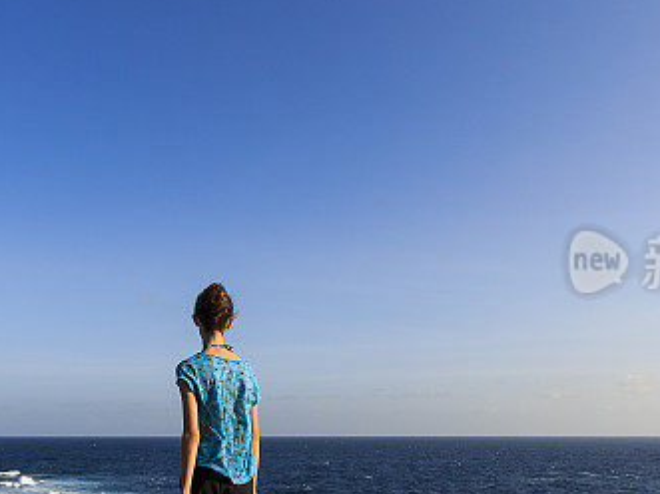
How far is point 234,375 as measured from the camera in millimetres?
4776

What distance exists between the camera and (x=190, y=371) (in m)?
4.50

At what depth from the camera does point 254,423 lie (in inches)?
199

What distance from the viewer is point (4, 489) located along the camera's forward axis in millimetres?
50097

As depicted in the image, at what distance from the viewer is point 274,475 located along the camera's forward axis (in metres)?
73.7

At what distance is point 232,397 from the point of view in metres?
4.72
